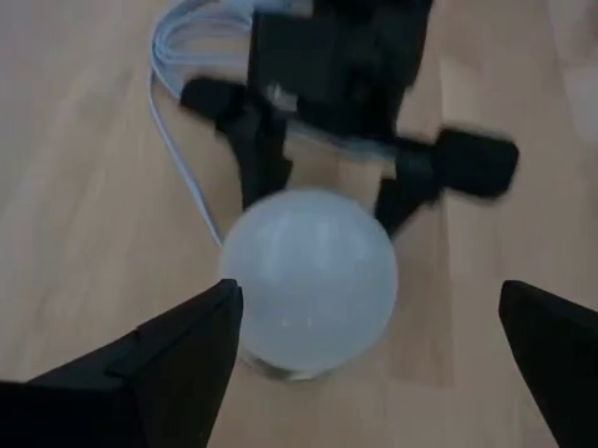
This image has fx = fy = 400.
Question: Find the distance between the surface at (101, 364) and the camera. I need it in millimeters.
Answer: 64mm.

Question: i need the depth for the surface at (525, 406)
I need it in millimeters.
Answer: 246mm.

Question: Report the depth value at the surface at (445, 229). I need it in millimeters.
Answer: 296mm.

Question: distance from camera to the surface at (52, 70) in millimeters?
Answer: 330mm.

Question: How much distance separates the camera from the surface at (471, 172) in millimeters?
Answer: 182mm.

Question: What distance separates the surface at (209, 347) from the camera in millimeters?
Answer: 85mm.

